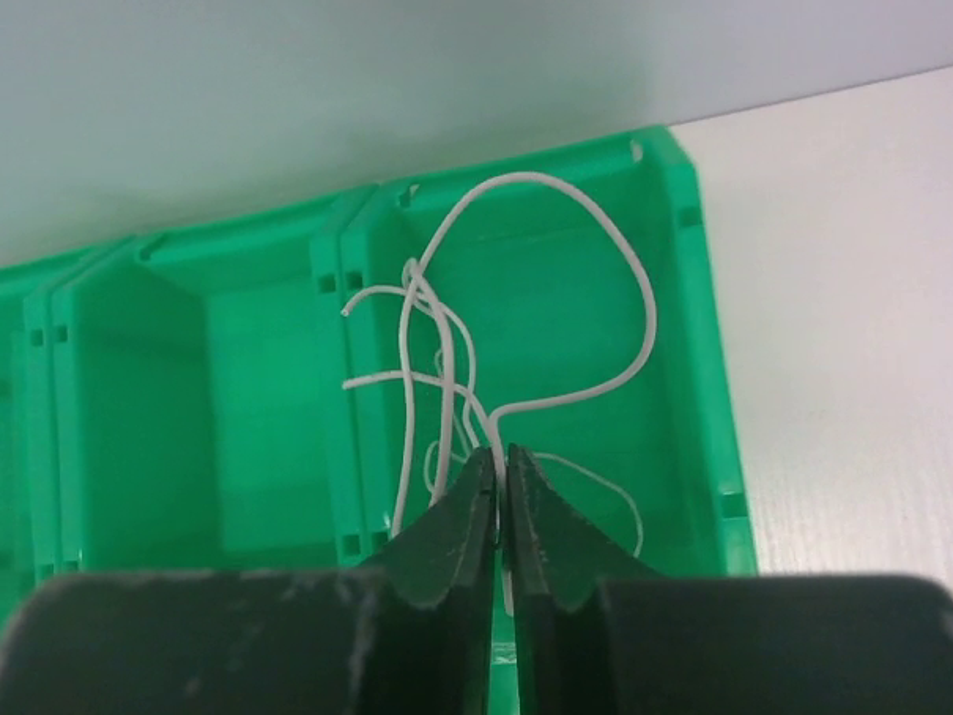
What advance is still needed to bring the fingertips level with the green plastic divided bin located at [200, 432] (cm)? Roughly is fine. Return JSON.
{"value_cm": 9}
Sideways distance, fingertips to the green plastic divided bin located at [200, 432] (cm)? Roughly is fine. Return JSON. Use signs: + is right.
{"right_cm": -14}
